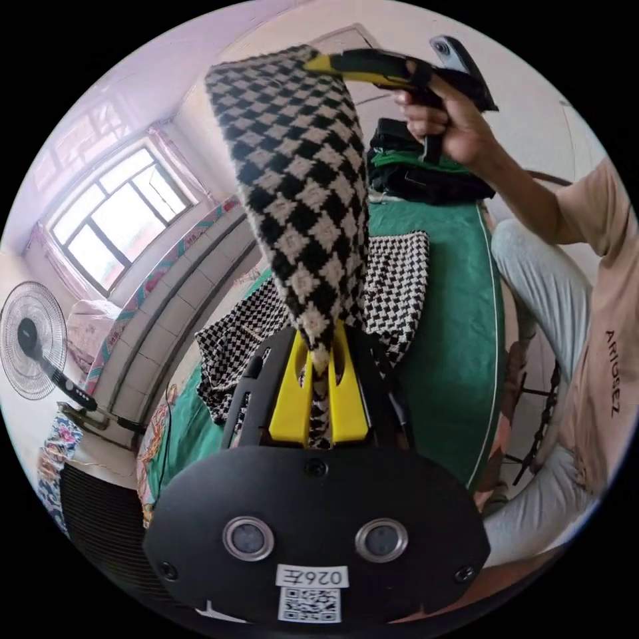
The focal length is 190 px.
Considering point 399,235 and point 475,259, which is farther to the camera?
point 399,235

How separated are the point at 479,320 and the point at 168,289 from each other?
1724 mm

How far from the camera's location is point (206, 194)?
2.899 metres

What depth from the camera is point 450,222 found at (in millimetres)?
519

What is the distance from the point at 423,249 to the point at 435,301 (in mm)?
166

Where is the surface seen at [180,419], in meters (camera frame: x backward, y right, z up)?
(-0.544, -0.545, -0.364)

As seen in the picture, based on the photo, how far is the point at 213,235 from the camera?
1351mm

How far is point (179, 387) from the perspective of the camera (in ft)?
2.286

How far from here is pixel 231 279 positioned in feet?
5.119

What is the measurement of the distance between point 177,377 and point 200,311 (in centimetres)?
76.3

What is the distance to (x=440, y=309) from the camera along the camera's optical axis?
15.16 inches

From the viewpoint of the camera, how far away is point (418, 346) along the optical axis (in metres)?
0.365

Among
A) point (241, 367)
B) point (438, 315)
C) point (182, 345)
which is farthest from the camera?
point (182, 345)

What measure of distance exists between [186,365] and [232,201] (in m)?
1.504

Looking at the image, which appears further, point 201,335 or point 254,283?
point 254,283

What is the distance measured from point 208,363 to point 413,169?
1086mm

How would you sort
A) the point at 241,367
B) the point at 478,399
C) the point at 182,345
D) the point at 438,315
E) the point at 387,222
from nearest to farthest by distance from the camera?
the point at 478,399
the point at 438,315
the point at 241,367
the point at 387,222
the point at 182,345

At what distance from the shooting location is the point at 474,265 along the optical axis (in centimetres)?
39.2

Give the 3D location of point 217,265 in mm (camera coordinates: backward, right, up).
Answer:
(-1439, -898, 516)

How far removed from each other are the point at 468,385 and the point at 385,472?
345 millimetres

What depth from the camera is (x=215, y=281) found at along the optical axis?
1449 millimetres

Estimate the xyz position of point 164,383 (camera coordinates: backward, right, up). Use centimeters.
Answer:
(-113.4, -125.2, -46.5)

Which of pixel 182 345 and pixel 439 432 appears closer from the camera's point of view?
pixel 439 432
